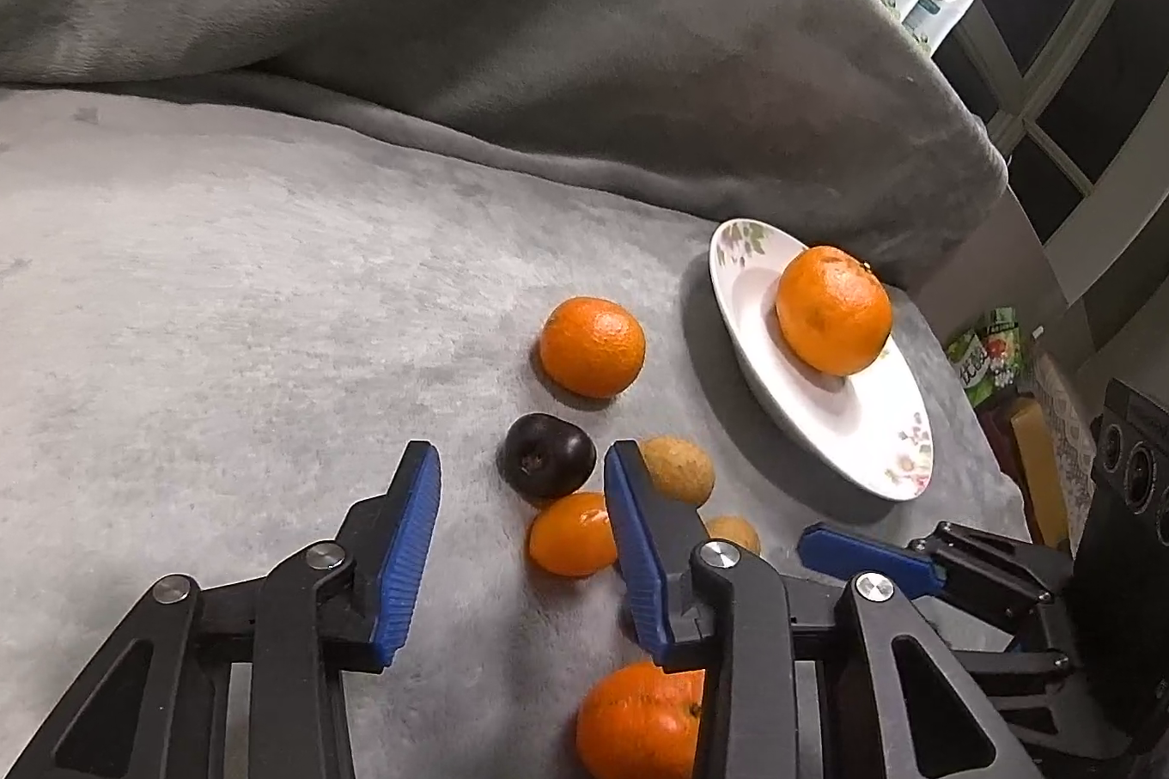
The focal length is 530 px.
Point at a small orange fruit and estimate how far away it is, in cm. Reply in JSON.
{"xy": [593, 347], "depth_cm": 17.0}
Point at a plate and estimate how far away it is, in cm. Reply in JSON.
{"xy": [865, 421], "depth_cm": 25.6}
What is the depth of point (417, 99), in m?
0.249
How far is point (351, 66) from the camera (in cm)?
22.2
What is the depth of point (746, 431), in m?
0.214
